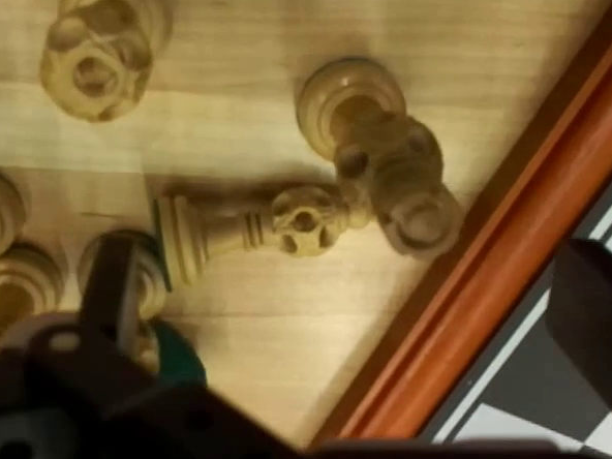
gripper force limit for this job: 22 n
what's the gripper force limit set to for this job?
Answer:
22 n
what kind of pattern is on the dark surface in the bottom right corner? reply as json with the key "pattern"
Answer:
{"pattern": "checkered"}
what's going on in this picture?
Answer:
a camera looks down at several carved, pale wooden chess pieces on a light wooden surface, with one lying on its side and a dark gripper in the foreground.
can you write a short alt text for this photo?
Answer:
carved wooden chess pieces beside a reddish-brown wooden edge, seen from above.
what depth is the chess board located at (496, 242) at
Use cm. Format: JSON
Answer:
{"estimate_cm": 23.0}
